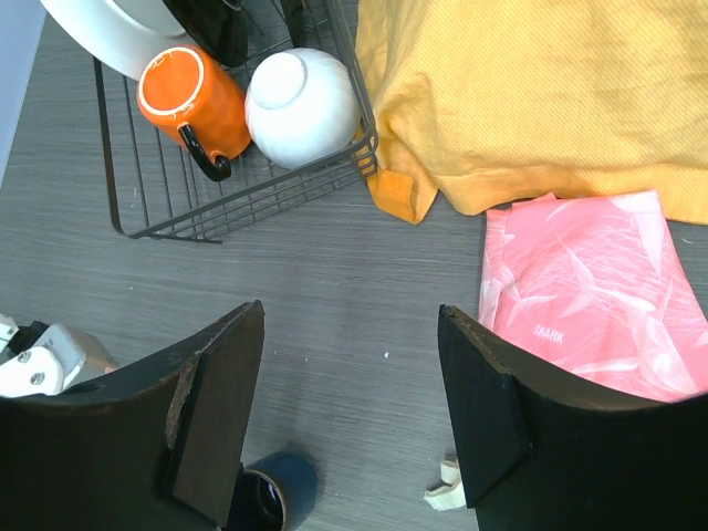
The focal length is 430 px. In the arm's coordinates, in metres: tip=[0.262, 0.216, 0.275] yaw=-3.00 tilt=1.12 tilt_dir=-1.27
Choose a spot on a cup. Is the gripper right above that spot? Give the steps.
Cup: pixel (277, 489)
Going straight down, the gripper lands at: (446, 345)
Offset right in the picture ≈ -0.122 m
Offset up in the picture ≈ -0.111 m
Picture right, in the arm's axes = (cos(yaw), sin(yaw)) = (cos(-3.00), sin(-3.00)) = (-0.990, -0.141)
Picture up, in the arm's axes = (-sin(yaw), cos(yaw)) = (0.141, -0.990)
Move = offset right × picture right + offset up × picture up = -0.122 × (-0.990, -0.141) + (-0.111) × (0.141, -0.990) = (0.105, 0.127) m
Target = tip + move = (0.262, 0.216) + (0.105, 0.127) = (0.367, 0.343) m
Length of the move = √(0.105² + 0.127²) = 0.165 m
Lined up (within 0.02 m)? 0.165 ≥ 0.02, so no
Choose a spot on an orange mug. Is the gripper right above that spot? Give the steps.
Orange mug: pixel (190, 99)
Going straight down, the gripper lands at: (446, 345)
Offset right in the picture ≈ -0.200 m
Offset up in the picture ≈ 0.213 m
Picture right, in the arm's axes = (cos(yaw), sin(yaw)) = (cos(-3.00), sin(-3.00)) = (-0.990, -0.141)
Picture up, in the arm's axes = (-sin(yaw), cos(yaw)) = (0.141, -0.990)
Move = offset right × picture right + offset up × picture up = -0.200 × (-0.990, -0.141) + 0.213 × (0.141, -0.990) = (0.228, -0.183) m
Target = tip + move = (0.262, 0.216) + (0.228, -0.183) = (0.490, 0.033) m
Length of the move = √(0.228² + (-0.183)²) = 0.292 m
Lined up (within 0.02 m)? 0.292 ≥ 0.02, so no
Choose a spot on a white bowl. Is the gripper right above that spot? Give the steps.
White bowl: pixel (303, 113)
Going straight down, the gripper lands at: (446, 345)
Offset right in the picture ≈ -0.105 m
Offset up in the picture ≈ 0.201 m
Picture right, in the arm's axes = (cos(yaw), sin(yaw)) = (cos(-3.00), sin(-3.00)) = (-0.990, -0.141)
Picture up, in the arm's axes = (-sin(yaw), cos(yaw)) = (0.141, -0.990)
Move = offset right × picture right + offset up × picture up = -0.105 × (-0.990, -0.141) + 0.201 × (0.141, -0.990) = (0.132, -0.184) m
Target = tip + move = (0.262, 0.216) + (0.132, -0.184) = (0.394, 0.032) m
Length of the move = √(0.132² + (-0.184)²) = 0.226 m
Lined up (within 0.02 m)? 0.226 ≥ 0.02, so no
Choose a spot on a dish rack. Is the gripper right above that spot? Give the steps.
Dish rack: pixel (163, 198)
Going straight down, the gripper lands at: (446, 345)
Offset right in the picture ≈ -0.323 m
Offset up in the picture ≈ 0.173 m
Picture right, in the arm's axes = (cos(yaw), sin(yaw)) = (cos(-3.00), sin(-3.00)) = (-0.990, -0.141)
Picture up, in the arm's axes = (-sin(yaw), cos(yaw)) = (0.141, -0.990)
Move = offset right × picture right + offset up × picture up = -0.323 × (-0.990, -0.141) + 0.173 × (0.141, -0.990) = (0.344, -0.126) m
Target = tip + move = (0.262, 0.216) + (0.344, -0.126) = (0.606, 0.090) m
Length of the move = √(0.344² + (-0.126)²) = 0.366 m
Lined up (within 0.02 m)? 0.366 ≥ 0.02, so no
